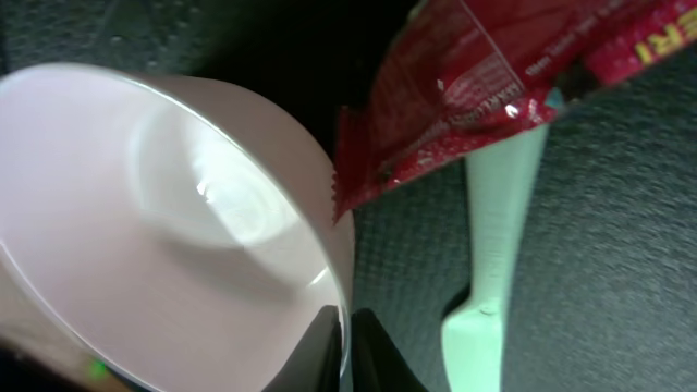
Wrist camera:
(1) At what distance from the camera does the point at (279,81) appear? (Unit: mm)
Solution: about 114 mm
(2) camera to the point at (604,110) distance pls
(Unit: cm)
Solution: about 9.0 cm
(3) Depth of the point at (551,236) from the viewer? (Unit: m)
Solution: about 0.110 m
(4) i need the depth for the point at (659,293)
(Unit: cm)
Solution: about 10.7 cm
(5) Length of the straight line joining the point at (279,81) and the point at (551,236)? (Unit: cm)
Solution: about 9.9 cm
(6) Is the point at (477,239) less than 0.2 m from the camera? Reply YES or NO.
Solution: YES
